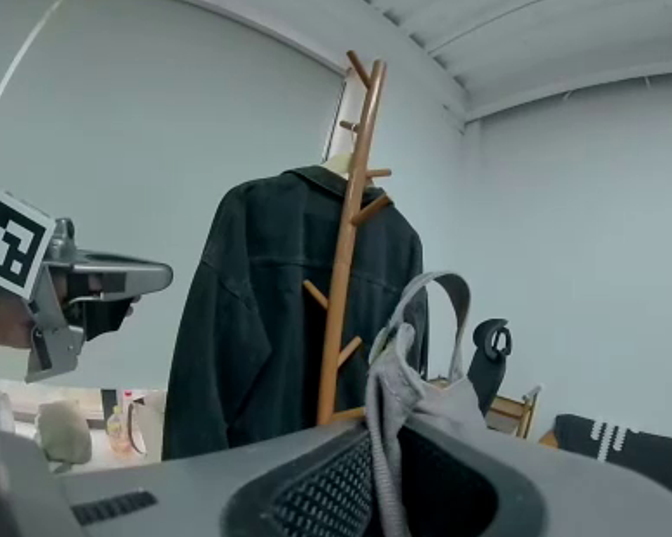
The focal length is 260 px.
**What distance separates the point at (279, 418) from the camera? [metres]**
0.473 metres

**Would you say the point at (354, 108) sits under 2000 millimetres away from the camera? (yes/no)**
yes

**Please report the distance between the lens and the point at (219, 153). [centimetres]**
132.3 centimetres

